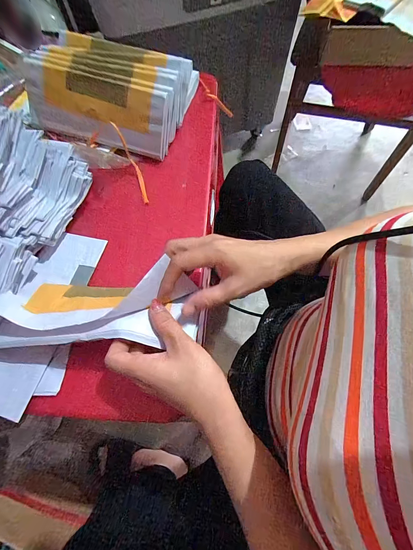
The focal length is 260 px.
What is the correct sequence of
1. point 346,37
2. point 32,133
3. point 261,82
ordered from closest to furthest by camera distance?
point 32,133 → point 346,37 → point 261,82

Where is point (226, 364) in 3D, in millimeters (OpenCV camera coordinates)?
(59, 263, 776)

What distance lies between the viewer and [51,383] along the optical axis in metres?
0.299

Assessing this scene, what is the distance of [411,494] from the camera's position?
119 millimetres

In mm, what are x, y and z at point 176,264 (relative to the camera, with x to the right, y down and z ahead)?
(-30, -11, 267)

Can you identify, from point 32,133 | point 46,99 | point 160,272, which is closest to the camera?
point 160,272

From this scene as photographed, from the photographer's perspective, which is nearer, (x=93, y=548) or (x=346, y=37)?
(x=93, y=548)

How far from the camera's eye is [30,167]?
1.125 feet

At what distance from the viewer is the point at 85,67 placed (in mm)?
410

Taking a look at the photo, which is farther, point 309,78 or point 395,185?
point 395,185

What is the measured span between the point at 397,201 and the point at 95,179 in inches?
43.56

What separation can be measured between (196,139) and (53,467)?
883 millimetres

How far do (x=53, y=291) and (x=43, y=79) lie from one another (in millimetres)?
343

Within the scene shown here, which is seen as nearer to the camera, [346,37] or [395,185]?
[346,37]

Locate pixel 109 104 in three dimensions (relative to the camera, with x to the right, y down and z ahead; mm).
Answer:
(-152, -268, 411)

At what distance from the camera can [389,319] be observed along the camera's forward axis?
6.62 inches

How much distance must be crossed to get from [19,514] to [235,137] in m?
1.336

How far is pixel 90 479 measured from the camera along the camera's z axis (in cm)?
66.6

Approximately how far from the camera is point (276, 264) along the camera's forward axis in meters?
0.275

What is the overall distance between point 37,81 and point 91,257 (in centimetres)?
30.3

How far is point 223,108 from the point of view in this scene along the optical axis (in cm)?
52.2

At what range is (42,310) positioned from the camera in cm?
30.7

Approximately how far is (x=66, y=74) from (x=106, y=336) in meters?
0.410
